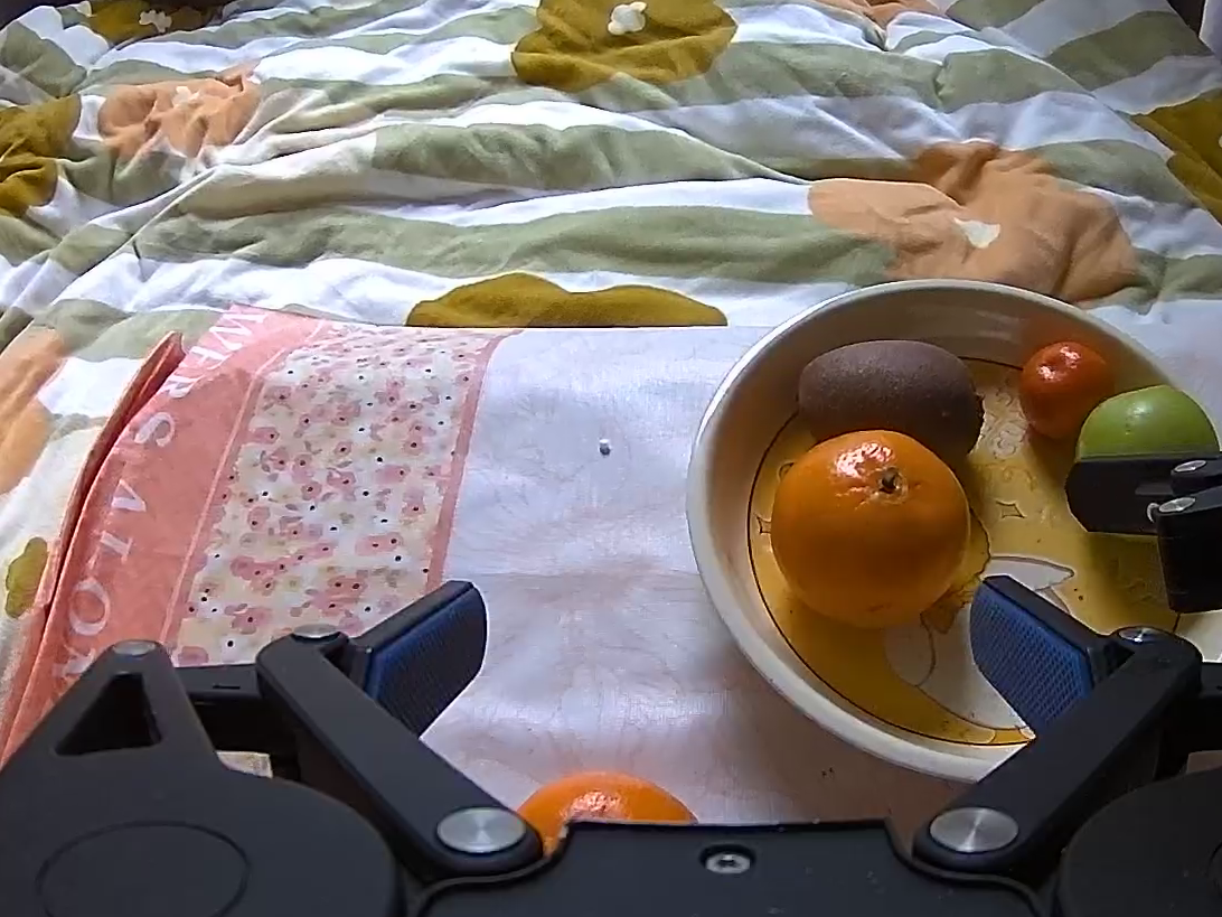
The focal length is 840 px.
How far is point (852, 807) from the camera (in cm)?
22.7
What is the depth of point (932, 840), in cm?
6.1
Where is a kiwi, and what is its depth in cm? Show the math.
Pixel: (911, 389)
Opposite edges: (799, 379), (982, 410)
Size in the image = √((982 − 799)² + (410 − 379)²) = 186 px
Real size ≈ 6.5 cm
Distance = focal length × real size ÷ size in the image = 840 × 6.5 ÷ 186 = 29.4 cm
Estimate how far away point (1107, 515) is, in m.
0.18
